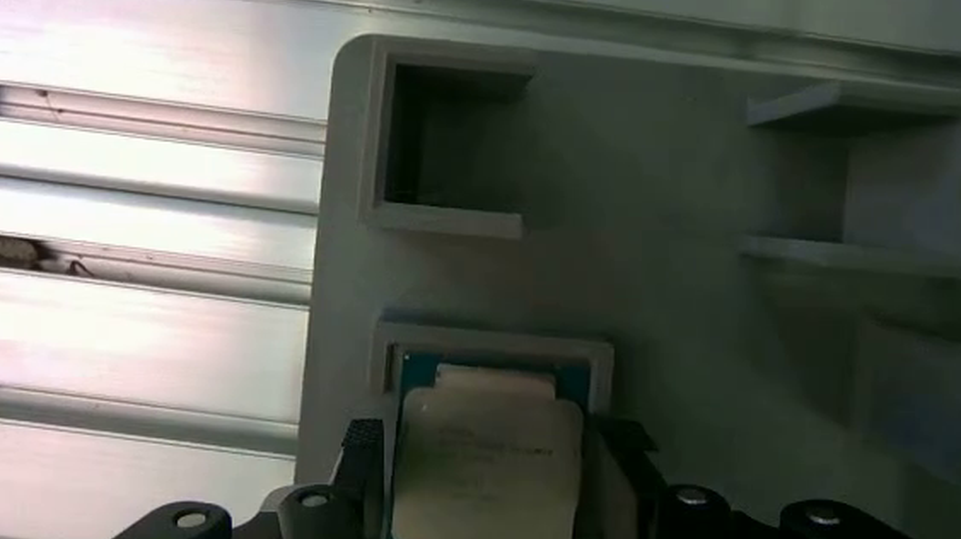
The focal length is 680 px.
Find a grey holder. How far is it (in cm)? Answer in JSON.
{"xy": [907, 150], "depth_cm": 15.0}
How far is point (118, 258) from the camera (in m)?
0.18
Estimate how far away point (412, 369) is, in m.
0.16
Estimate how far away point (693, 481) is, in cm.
17.2
